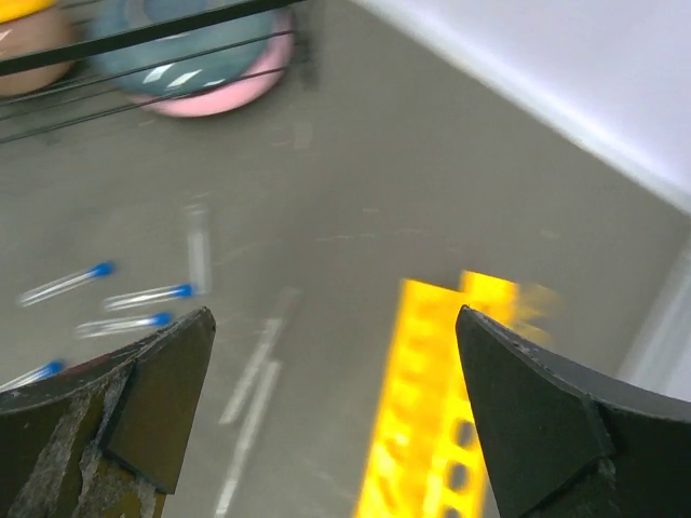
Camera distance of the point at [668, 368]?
~19.0 inches
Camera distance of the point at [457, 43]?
~20.9 inches
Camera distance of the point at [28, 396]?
~3.0 inches
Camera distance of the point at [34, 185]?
~18.0 inches
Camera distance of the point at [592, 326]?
~17.6 inches
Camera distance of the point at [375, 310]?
~17.3 inches
